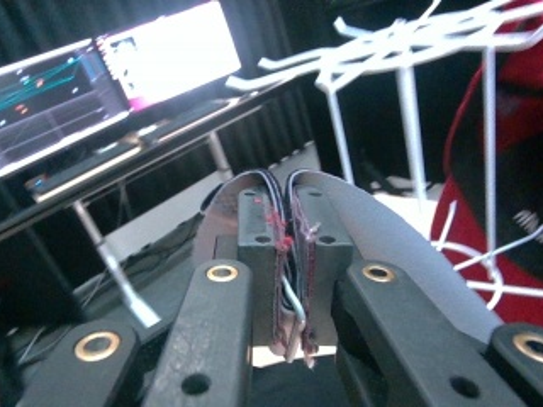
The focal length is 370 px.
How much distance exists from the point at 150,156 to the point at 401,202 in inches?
30.23

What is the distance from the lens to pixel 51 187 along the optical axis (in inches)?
51.14

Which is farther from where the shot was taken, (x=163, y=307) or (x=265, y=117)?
(x=265, y=117)

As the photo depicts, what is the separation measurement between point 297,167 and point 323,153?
3.086 ft

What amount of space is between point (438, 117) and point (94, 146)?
145.6cm

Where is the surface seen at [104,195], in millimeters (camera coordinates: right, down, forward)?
(-910, -42, 1940)

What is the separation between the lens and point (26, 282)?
5.033 feet

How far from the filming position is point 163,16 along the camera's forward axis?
5.263ft

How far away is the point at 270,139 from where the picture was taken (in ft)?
9.110

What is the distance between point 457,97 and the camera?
141.6cm

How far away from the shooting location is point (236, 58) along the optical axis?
1.826 meters

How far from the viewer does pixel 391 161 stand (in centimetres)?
179.0

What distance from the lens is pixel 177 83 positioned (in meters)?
1.704

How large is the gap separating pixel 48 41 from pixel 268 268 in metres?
2.183

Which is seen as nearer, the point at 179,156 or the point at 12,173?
the point at 12,173

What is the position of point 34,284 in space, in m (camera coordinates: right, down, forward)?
(-1.036, 0.353, 1.531)

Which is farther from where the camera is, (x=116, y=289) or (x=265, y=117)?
(x=265, y=117)

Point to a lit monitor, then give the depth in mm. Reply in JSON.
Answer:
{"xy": [97, 83], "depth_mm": 1519}
